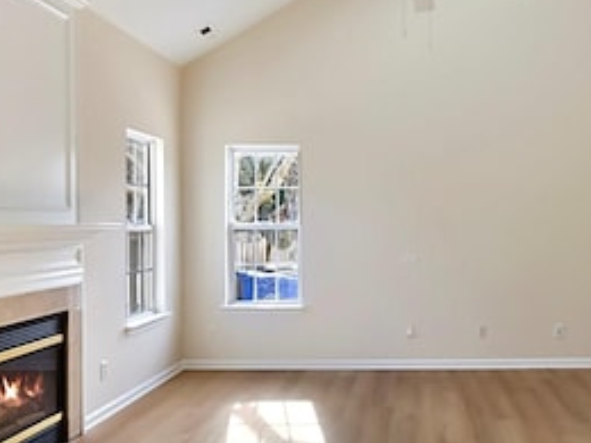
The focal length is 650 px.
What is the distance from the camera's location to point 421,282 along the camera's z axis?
6.04 metres

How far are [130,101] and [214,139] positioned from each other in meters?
1.16

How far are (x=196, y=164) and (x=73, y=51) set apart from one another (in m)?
2.09

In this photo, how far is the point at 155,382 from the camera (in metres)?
5.79

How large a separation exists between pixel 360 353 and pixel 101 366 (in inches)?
92.4

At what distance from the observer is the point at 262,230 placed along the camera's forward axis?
252 inches

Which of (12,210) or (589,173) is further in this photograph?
(589,173)

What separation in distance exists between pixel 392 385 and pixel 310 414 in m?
1.02

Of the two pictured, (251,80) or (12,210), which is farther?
(251,80)

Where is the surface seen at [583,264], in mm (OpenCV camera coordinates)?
(2737, 411, 5748)

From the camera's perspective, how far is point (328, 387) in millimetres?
5488

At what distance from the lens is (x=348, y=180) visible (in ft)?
20.2

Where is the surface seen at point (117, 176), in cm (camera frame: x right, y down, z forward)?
(-127, -34, 515)

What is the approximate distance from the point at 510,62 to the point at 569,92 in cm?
63

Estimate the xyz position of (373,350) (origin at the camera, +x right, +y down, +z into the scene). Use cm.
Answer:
(79, 124, 613)

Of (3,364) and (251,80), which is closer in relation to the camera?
(3,364)

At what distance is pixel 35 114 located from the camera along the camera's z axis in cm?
407

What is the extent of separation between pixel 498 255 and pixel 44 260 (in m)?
3.82

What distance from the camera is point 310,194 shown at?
622cm

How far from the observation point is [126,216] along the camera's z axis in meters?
5.38

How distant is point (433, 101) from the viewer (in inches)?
238
